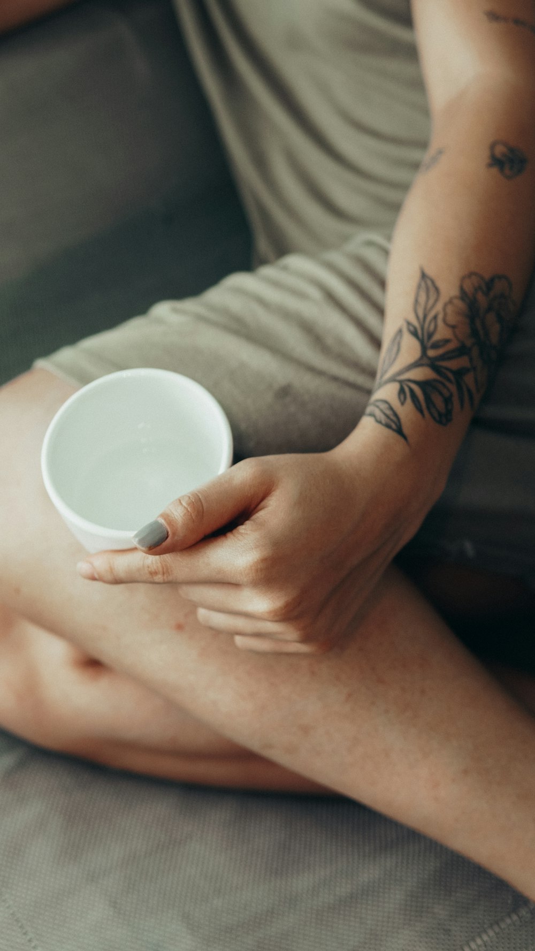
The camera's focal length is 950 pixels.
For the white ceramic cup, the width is 8.9 cm.
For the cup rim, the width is 8.0 cm.
